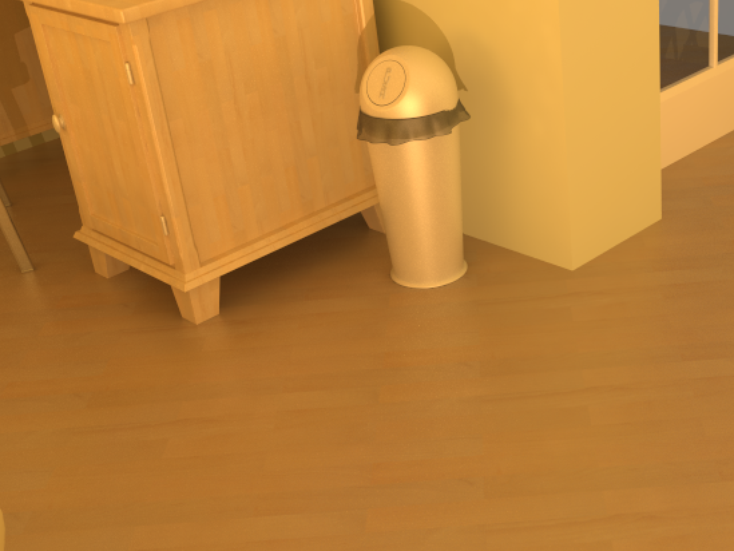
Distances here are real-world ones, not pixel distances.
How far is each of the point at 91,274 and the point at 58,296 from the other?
4.6 inches

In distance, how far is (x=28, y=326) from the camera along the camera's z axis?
110 inches

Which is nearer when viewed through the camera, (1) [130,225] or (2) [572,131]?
(2) [572,131]

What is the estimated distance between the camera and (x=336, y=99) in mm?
2813

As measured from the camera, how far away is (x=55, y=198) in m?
3.50

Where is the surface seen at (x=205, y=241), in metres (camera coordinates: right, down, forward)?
(-0.36, -0.08, 2.68)

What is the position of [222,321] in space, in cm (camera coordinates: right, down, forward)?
(-32, 10, 270)

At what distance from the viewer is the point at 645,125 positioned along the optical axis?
273 cm

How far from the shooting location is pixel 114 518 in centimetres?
210

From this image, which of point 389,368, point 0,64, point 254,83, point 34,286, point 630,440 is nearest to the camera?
point 630,440

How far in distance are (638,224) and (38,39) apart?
1441 millimetres

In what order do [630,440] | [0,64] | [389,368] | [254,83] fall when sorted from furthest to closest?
[0,64], [254,83], [389,368], [630,440]

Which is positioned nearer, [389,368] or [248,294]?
[389,368]

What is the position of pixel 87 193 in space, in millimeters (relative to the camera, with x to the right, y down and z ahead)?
(-654, -193, 2858)

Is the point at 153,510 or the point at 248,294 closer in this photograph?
the point at 153,510

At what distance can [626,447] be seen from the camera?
81.5 inches

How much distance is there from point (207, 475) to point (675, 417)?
858 millimetres

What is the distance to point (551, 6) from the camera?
2439 millimetres

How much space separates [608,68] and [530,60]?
0.61ft

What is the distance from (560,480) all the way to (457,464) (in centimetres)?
19

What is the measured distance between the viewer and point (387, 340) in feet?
8.28

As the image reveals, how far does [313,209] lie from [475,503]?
1068 millimetres

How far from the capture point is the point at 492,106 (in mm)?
2690
